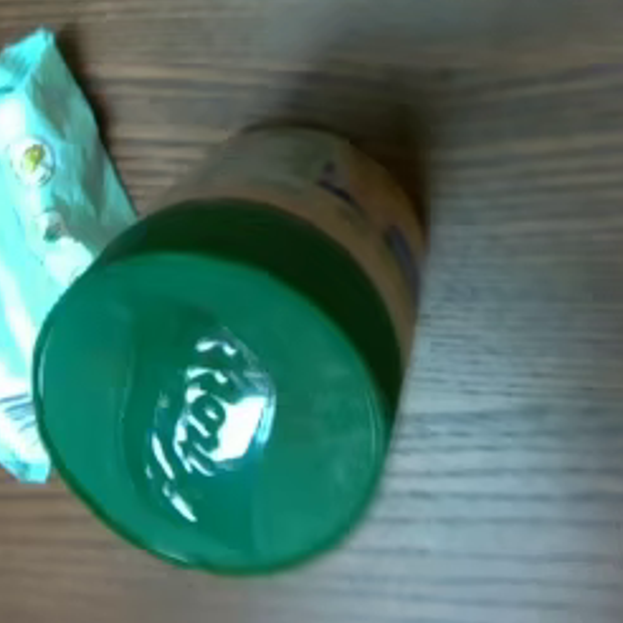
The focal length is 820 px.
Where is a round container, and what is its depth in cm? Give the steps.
Position in the image: (226, 335)
Endpoints: (129, 230), (378, 479)
Size in pixels = √((378 − 129)² + (479 − 230)²) = 352 px
Physical size ≈ 5.9 cm
Depth = focal length × physical size / size in pixels = 820 × 5.9 / 352 = 13.7 cm
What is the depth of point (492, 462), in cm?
22.4
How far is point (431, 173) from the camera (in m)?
0.20
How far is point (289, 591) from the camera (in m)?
0.26
